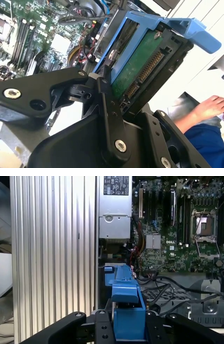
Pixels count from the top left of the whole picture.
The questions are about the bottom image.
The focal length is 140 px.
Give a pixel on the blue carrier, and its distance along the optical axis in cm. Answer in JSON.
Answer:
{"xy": [127, 309], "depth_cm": 10.1}

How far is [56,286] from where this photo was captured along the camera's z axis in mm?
447

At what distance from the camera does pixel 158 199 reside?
1.363 ft

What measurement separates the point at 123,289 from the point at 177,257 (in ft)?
1.240

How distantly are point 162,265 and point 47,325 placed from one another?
415 millimetres

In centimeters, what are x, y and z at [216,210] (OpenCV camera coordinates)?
(31.9, -15.5, 41.6)

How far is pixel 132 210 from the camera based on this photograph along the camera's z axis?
415 millimetres

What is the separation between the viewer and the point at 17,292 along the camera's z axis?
44.6 centimetres

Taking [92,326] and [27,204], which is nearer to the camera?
[92,326]

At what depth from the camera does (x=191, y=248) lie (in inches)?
16.72

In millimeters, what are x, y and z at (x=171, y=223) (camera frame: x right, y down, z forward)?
(152, -100, 354)

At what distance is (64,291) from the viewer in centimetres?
44.8

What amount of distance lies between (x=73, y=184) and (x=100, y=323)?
462mm

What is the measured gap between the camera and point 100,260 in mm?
305

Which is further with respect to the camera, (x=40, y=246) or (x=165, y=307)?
(x=40, y=246)

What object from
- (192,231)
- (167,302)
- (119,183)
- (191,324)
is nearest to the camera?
(191,324)

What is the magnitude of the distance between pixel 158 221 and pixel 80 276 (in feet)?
0.994

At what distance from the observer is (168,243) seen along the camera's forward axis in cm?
42.3
